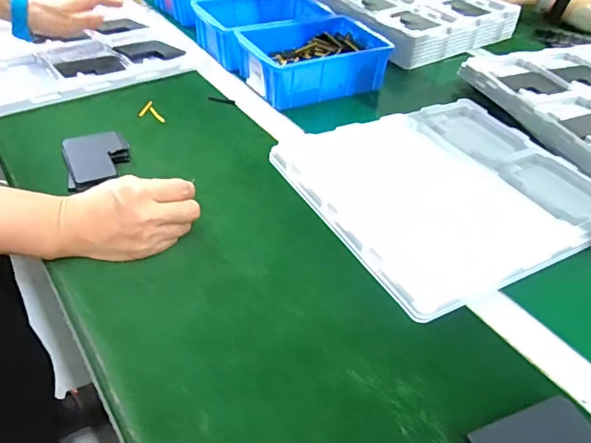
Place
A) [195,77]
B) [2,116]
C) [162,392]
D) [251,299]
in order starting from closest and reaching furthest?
1. [162,392]
2. [251,299]
3. [2,116]
4. [195,77]

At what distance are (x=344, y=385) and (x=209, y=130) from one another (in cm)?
38.2

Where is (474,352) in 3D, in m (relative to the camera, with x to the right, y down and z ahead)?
(0.149, 0.110, 0.379)

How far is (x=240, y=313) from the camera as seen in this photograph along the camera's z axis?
1.294 ft

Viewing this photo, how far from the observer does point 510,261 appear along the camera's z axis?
0.452 m

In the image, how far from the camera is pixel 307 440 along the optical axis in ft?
1.021

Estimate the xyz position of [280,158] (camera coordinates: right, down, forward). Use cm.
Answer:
(-1.7, -6.8, 55.0)

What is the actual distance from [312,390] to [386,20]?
0.686 metres

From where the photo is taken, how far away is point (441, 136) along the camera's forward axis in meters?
0.614

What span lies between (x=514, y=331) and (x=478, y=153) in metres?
0.264

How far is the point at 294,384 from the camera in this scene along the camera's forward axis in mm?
344

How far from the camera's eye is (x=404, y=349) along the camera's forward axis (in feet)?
1.237

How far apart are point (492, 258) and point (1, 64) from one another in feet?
2.235

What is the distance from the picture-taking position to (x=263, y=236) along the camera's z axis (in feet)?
1.540

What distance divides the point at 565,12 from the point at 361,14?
0.402 metres

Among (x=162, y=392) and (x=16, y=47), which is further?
(x=16, y=47)

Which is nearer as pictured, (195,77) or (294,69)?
(294,69)

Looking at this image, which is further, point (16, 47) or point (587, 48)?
point (587, 48)

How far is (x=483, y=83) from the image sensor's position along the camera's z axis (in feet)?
2.351

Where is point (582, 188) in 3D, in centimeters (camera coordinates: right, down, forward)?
(32.5, -3.4, 54.4)

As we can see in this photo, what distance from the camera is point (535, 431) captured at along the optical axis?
0.303m

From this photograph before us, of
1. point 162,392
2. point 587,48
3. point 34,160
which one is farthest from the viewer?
point 587,48

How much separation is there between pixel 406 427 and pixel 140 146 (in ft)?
1.417
